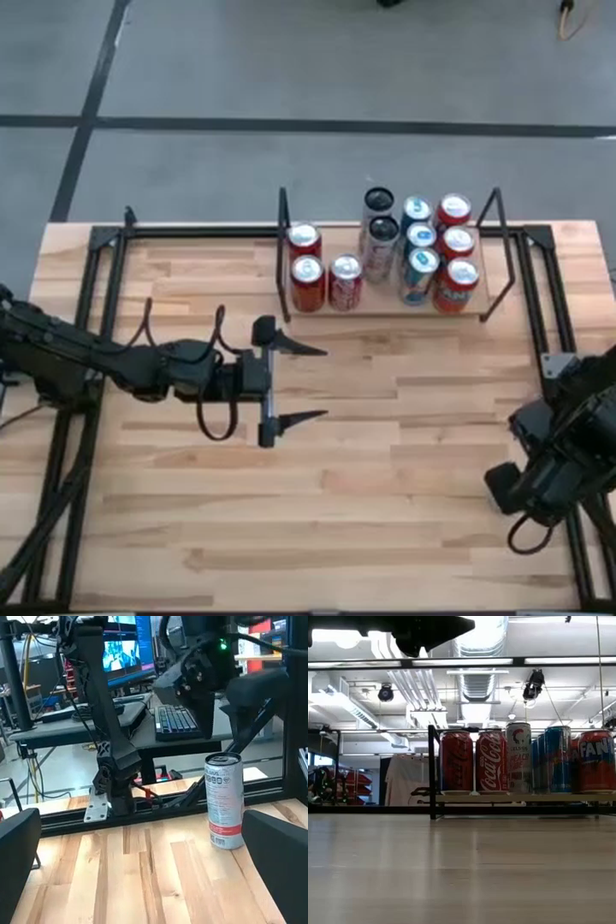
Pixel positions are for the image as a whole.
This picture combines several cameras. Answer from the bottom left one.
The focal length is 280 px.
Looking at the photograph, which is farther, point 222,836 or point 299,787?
point 299,787

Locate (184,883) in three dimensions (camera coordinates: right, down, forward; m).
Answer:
(0.044, 0.172, 0.426)

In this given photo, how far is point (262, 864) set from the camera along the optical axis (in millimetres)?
99

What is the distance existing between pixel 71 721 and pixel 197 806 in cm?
63.5

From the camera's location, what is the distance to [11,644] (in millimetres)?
899

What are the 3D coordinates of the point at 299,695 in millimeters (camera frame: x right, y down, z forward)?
(257, -134, 533)

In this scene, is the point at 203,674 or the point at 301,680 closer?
the point at 203,674

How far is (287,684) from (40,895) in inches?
18.01

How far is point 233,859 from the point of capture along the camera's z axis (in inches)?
18.28

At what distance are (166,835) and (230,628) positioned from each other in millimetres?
361

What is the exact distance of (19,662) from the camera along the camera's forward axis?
93.4 cm

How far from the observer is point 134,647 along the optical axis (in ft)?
3.859

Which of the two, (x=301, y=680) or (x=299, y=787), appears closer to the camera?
(x=301, y=680)

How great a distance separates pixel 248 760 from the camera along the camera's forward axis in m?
2.973

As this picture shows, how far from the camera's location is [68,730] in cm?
92.3

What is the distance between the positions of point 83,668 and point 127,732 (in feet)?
1.460

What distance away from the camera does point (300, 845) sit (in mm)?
83
